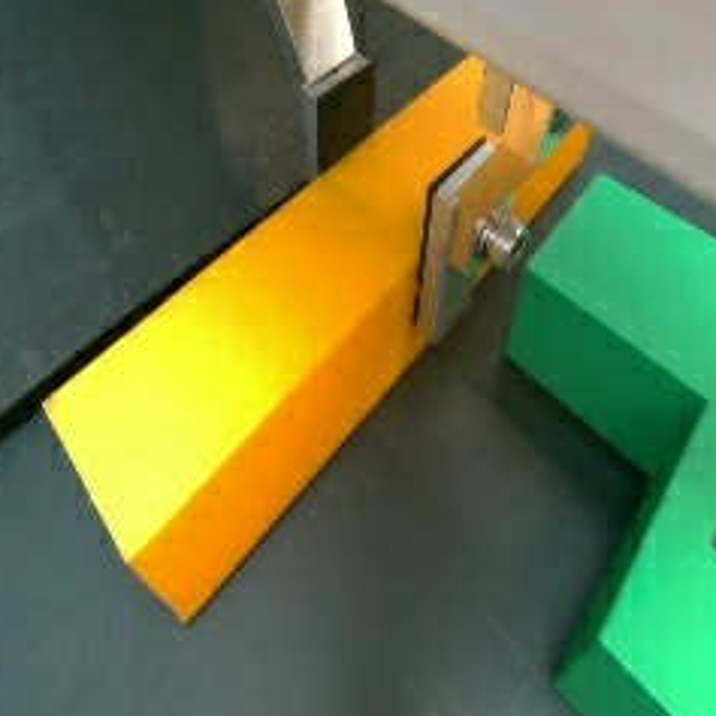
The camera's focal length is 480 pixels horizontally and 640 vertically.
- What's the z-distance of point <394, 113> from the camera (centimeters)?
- Approx. 21.1cm.
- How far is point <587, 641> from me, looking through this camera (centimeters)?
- Approx. 9.4cm.
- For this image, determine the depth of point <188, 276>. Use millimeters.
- Approx. 172mm.
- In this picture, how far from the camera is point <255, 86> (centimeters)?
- Approx. 17.8cm.
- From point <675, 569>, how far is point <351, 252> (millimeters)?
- Approx. 88mm.
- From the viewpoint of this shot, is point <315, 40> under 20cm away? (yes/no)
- Yes.
